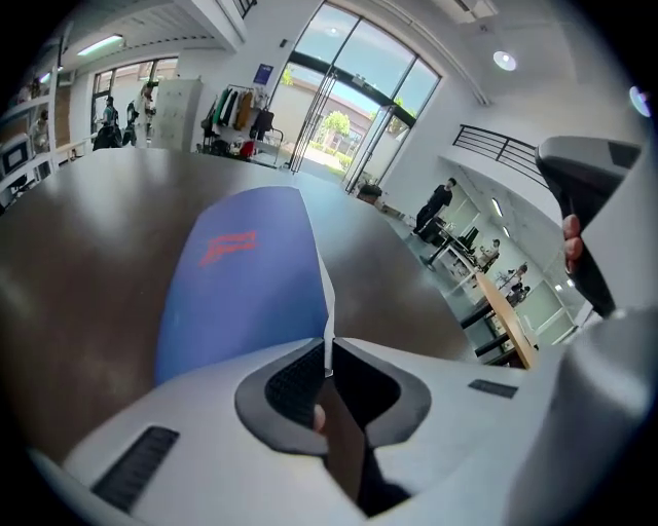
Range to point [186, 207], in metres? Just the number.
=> 0.197
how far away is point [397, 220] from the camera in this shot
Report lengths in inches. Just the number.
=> 168.5
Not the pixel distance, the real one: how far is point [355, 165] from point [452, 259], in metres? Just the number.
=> 3.872
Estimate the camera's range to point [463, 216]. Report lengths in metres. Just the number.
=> 5.050
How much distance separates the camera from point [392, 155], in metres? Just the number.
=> 3.562
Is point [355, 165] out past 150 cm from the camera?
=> Yes.
